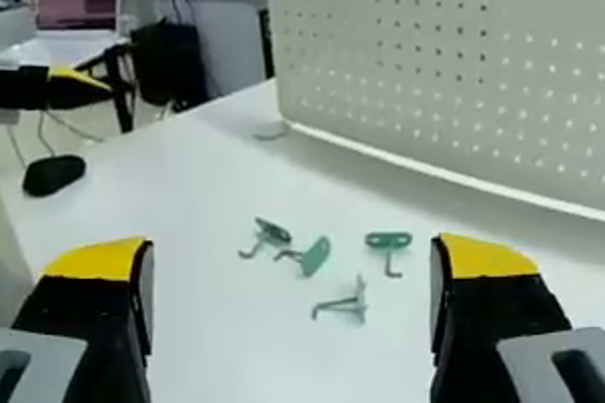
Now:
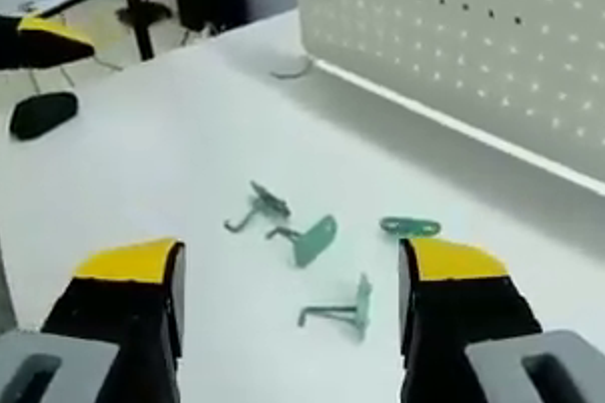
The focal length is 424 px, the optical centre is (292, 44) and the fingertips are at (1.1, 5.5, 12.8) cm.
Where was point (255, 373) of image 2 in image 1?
[283, 357]
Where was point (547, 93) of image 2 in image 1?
[509, 136]
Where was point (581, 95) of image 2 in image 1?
[537, 134]
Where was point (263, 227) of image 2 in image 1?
[270, 252]
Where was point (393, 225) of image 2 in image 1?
[376, 239]
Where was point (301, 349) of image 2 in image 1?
[317, 335]
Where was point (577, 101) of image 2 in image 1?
[534, 139]
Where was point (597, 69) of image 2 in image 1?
[548, 111]
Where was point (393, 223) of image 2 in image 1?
[375, 238]
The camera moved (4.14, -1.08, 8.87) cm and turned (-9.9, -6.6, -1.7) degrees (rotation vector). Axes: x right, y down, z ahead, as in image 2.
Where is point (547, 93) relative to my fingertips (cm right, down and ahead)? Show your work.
Match in image 1: (509, 136)
Lens distortion: too large to triangulate
Estimated depth: about 30.6 cm
Right of the camera: about 21.3 cm
Down from the camera: about 4.0 cm
Offset = (right, down, depth) - fingertips = (21.3, 4.0, 30.6) - (1.1, 5.5, 12.8) = (20.2, -1.5, 17.8) cm
Would the fingertips close on that exact spot? no
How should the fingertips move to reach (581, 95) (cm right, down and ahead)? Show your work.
Match in image 1: (537, 134)
Lens distortion: too large to triangulate
Estimated depth: about 27.9 cm
Right of the camera: about 23.1 cm
Down from the camera: about 4.0 cm
Offset = (right, down, depth) - fingertips = (23.1, 4.0, 27.9) - (1.1, 5.5, 12.8) = (22.0, -1.5, 15.1) cm
Would the fingertips close on that exact spot? no
